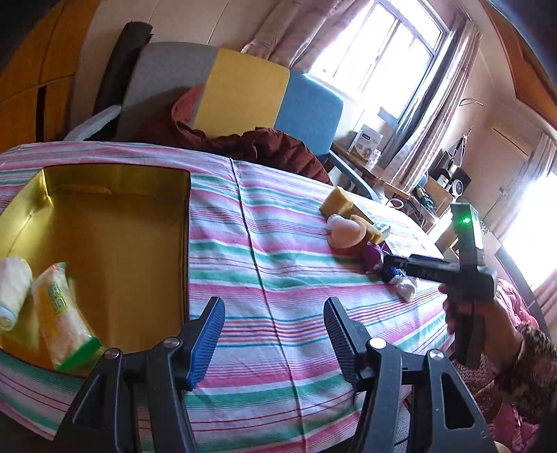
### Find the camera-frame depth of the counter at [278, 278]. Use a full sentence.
Along the camera's viewing axis, the counter at [278, 278] is 10.7 inches out.

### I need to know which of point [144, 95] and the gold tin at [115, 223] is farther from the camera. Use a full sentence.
In terms of distance to the camera, between point [144, 95] and the gold tin at [115, 223] the larger belongs to point [144, 95].

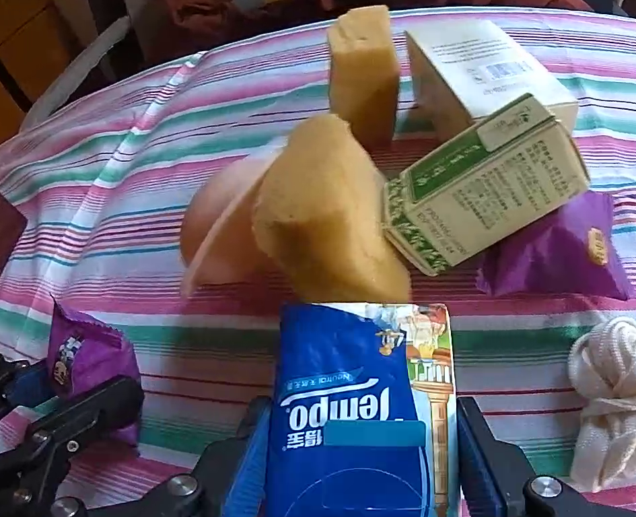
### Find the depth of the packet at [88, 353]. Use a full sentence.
Along the camera's viewing axis, the packet at [88, 353] is 5.7 inches out.

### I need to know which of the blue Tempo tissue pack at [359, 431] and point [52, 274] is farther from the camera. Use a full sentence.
In terms of distance to the camera, between the blue Tempo tissue pack at [359, 431] and point [52, 274] the larger belongs to point [52, 274].

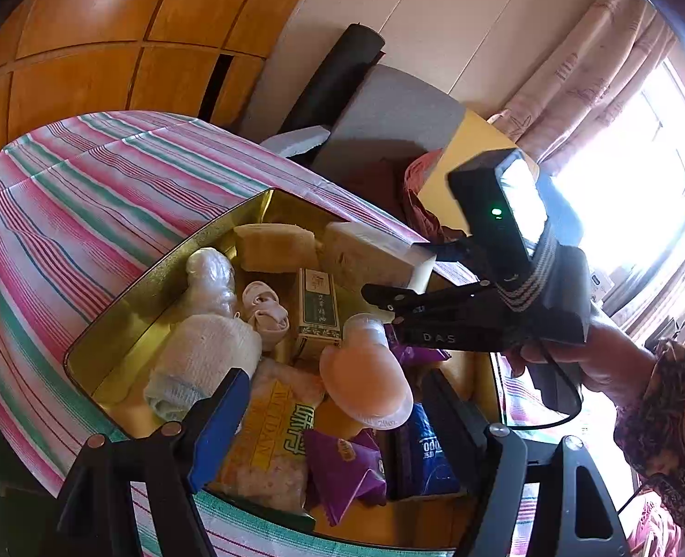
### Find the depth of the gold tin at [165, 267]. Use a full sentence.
Along the camera's viewing axis, the gold tin at [165, 267] is 6.2 inches out.

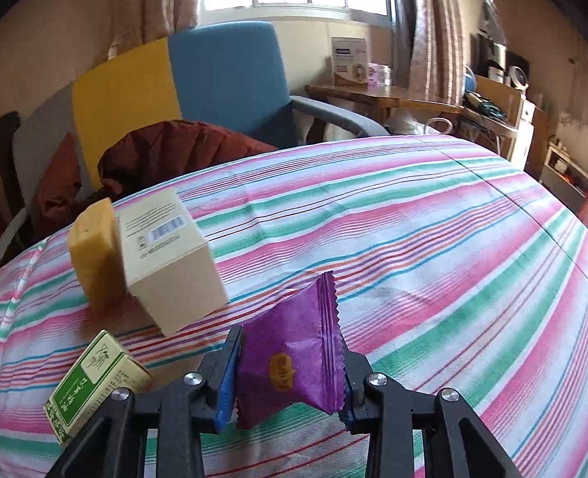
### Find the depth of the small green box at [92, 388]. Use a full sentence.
Along the camera's viewing axis, the small green box at [92, 388] is 2.9 inches out.

